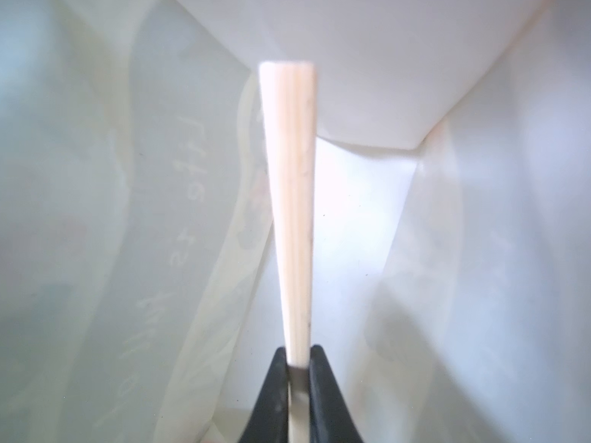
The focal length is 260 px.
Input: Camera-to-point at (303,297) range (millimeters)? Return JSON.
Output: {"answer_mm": 77}
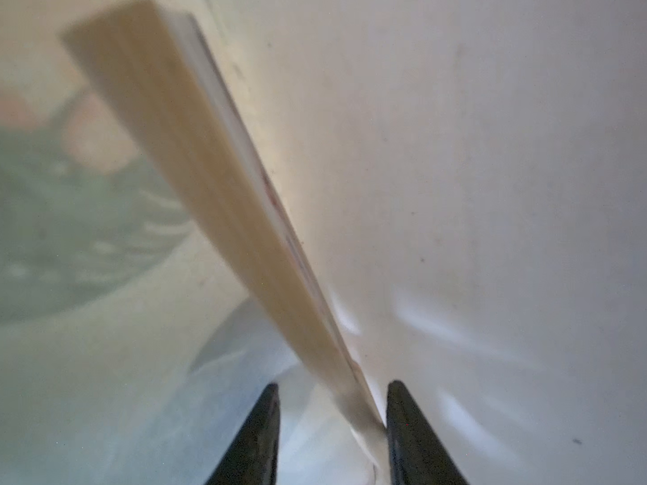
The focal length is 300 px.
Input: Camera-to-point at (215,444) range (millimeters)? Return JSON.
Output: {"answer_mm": 210}
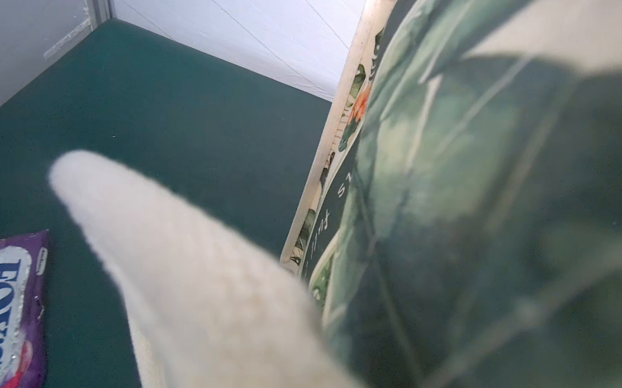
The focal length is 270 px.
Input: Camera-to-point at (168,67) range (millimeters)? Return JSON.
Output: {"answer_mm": 472}
